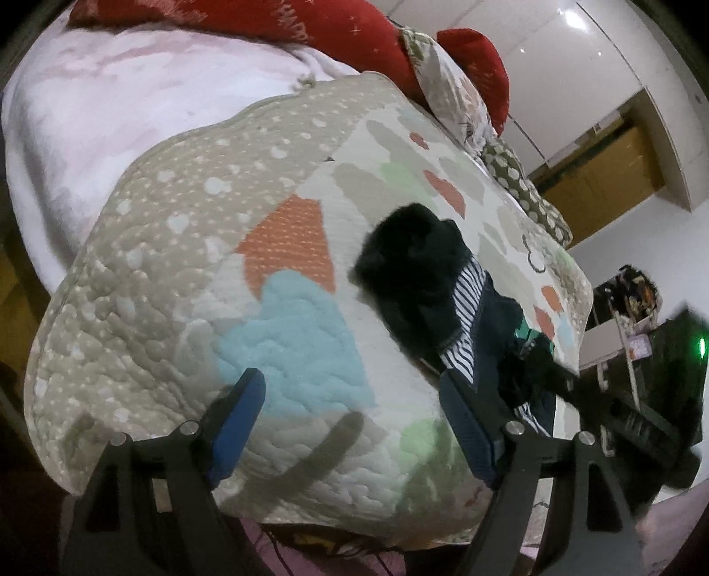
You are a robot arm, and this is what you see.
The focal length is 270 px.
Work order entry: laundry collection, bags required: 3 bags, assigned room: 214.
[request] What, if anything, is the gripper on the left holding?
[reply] It is holding nothing.
[request] Which would the camera see as farther away: pixel (x=325, y=403) or pixel (x=497, y=98)?
[reply] Pixel (x=497, y=98).
[request] Can you tell how far pixel (x=469, y=156) is from the camera?
[reply] 62.5 centimeters.
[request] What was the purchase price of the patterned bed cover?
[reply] The price of the bed cover cannot be determined from the photo.
[request] Tell which is farther away: the point at pixel (x=426, y=284) or the quilt at pixel (x=187, y=248).
[reply] The point at pixel (x=426, y=284).
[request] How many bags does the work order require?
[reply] The work order requires 3 bags.
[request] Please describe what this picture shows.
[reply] The picture shows a bed with a patterned quilted cover, on which dark clothing with striped parts is lying, with red cushions at the far side and black gripper fingers in the foreground.
